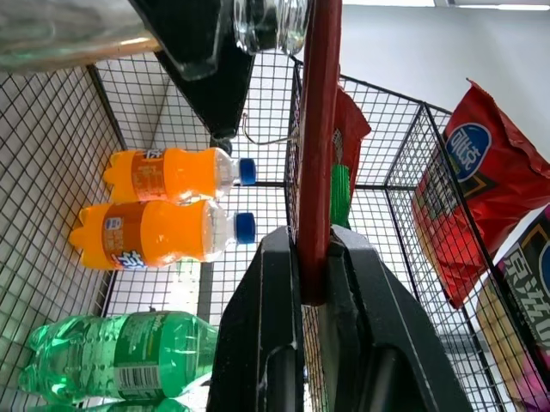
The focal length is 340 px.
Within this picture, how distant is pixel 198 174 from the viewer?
14.39 inches

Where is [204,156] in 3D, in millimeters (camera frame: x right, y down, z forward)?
(-73, -54, 376)

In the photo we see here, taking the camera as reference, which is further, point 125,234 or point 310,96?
point 125,234

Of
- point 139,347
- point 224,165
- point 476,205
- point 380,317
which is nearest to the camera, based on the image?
point 380,317

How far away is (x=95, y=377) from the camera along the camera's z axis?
0.225 metres

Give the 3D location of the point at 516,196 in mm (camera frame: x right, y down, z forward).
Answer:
(186, -6, 254)

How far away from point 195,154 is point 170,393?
237 millimetres

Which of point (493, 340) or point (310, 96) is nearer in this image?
point (310, 96)

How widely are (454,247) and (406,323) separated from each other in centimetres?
28.7

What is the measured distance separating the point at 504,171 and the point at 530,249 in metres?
0.073

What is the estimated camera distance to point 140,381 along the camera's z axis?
0.222m

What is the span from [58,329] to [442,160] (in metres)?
0.354

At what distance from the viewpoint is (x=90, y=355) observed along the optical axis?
23.1 centimetres

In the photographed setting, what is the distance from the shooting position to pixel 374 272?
71 mm

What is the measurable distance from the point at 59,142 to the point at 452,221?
348 mm

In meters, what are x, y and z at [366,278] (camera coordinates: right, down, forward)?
(0.020, 0.015, 0.069)

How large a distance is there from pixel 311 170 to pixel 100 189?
0.334 m

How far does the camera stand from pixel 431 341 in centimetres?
6.0

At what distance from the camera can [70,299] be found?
29.4 centimetres

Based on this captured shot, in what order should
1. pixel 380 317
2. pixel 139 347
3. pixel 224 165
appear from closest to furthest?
pixel 380 317
pixel 139 347
pixel 224 165

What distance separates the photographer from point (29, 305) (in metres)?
0.243

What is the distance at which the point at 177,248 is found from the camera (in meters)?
0.293

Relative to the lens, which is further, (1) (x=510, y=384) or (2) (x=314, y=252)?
(1) (x=510, y=384)
